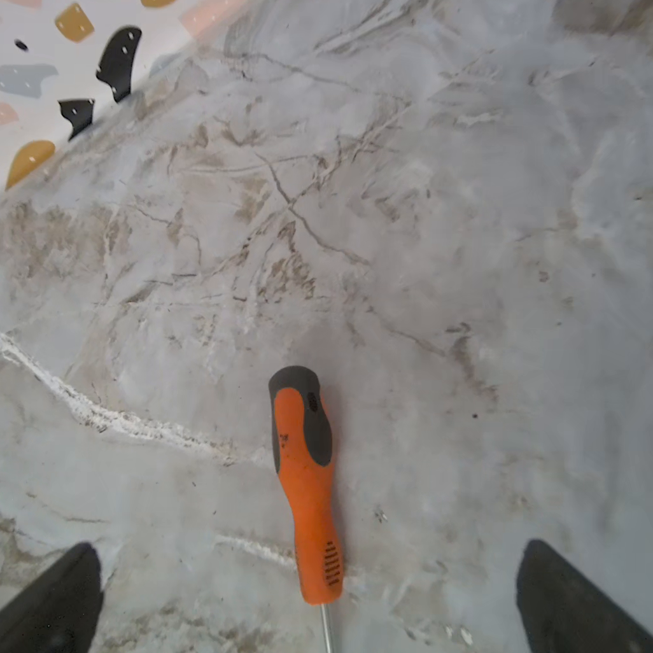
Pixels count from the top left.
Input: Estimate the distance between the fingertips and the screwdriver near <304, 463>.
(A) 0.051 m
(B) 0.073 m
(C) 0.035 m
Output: B
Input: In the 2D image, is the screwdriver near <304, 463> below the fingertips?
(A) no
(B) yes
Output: A
